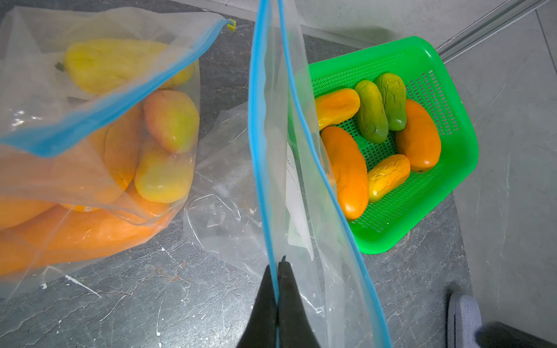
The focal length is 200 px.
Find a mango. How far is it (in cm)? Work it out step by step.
Position in the image: (163, 179)
Edges: (157, 202), (170, 152)
Size in the image = sqrt((170 - 157)**2 + (202 - 152)**2) = 52 px
Physical size ~ 4.7 cm
Depth = focal length * physical size / size in the image = 200 * 4.7 / 52 = 18.1 cm
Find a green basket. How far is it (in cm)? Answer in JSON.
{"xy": [407, 57], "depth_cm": 38.9}
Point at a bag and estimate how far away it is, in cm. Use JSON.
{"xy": [99, 214], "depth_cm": 17.9}
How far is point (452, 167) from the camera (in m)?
0.375
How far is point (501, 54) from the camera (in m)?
0.460
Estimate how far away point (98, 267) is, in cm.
23.8
